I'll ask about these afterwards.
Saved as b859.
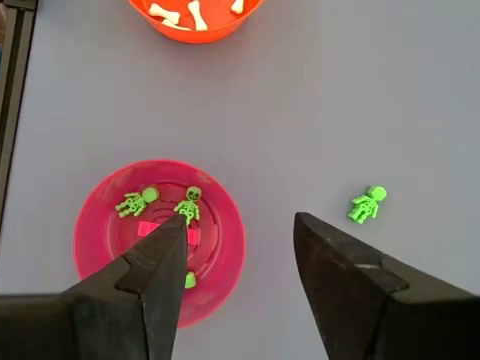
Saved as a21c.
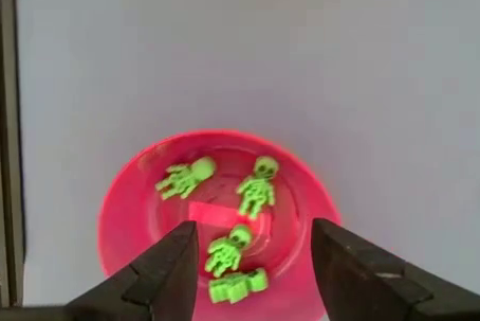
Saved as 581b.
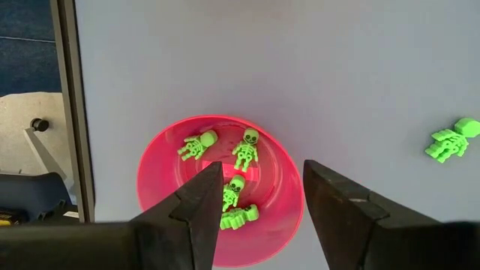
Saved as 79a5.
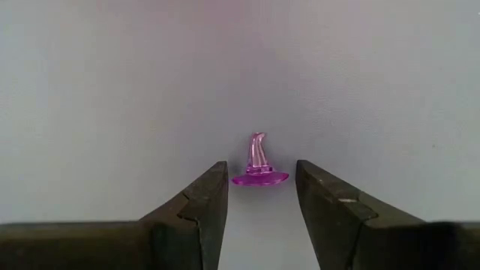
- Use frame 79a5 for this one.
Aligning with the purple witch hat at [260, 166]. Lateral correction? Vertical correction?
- Adjust 0.1 centimetres to the left and 0.4 centimetres up.
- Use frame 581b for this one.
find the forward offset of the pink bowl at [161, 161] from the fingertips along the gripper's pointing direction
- Estimated 7.5 centimetres.
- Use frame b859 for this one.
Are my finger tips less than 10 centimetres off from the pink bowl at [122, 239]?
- No.
